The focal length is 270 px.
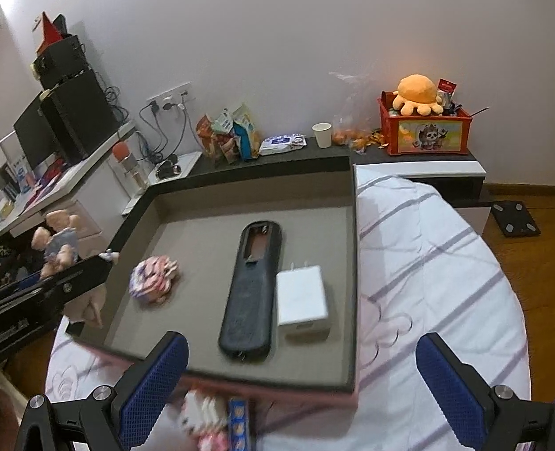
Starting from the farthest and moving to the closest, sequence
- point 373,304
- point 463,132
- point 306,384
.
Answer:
point 463,132 > point 373,304 > point 306,384

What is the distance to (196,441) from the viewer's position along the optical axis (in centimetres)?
14.1

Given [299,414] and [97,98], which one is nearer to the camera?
[299,414]

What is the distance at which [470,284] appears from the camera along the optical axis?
7.60 inches

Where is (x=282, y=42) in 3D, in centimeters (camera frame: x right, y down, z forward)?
(0.2, -71.7, 89.2)

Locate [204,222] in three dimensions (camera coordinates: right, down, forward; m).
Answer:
(-0.097, -0.005, 0.353)

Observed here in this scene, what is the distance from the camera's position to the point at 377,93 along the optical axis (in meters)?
0.97

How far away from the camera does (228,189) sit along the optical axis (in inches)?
13.36

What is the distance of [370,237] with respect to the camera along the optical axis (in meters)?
0.27

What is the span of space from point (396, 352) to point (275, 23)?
110.2cm

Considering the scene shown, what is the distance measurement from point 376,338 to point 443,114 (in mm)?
949

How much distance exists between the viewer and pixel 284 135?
1.16 m

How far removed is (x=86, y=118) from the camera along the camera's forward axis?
920 millimetres

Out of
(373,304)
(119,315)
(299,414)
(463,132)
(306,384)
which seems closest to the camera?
(306,384)

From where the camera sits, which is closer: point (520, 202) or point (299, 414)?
point (299, 414)

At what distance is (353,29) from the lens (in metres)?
0.81

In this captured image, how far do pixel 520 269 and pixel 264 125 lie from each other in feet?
4.30

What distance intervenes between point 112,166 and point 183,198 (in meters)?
0.94

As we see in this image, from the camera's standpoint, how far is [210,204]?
0.36m

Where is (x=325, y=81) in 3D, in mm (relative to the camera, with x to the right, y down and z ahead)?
(177, -584, 979)

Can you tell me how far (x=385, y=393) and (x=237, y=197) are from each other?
0.27m

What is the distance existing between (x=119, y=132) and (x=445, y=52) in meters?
1.45

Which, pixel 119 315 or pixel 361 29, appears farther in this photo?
pixel 361 29
